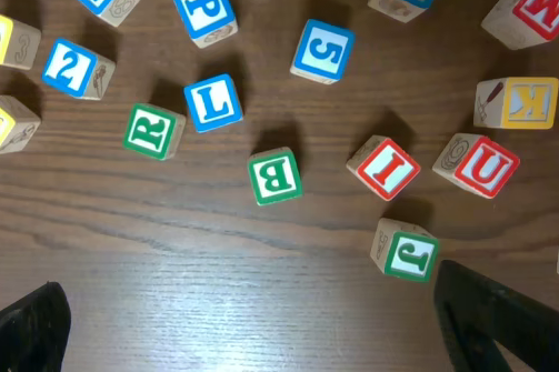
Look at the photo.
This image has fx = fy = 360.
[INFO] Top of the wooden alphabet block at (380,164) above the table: 3.1 cm
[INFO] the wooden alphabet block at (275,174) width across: 3.0 cm
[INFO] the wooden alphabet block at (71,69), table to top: 3.1 cm
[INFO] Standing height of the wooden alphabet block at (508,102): 3.1 cm
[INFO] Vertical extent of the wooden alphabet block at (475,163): 3.1 cm
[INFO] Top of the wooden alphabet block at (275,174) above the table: 3.1 cm
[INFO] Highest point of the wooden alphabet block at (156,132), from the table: 3.1 cm
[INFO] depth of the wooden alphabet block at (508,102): 21.3 cm
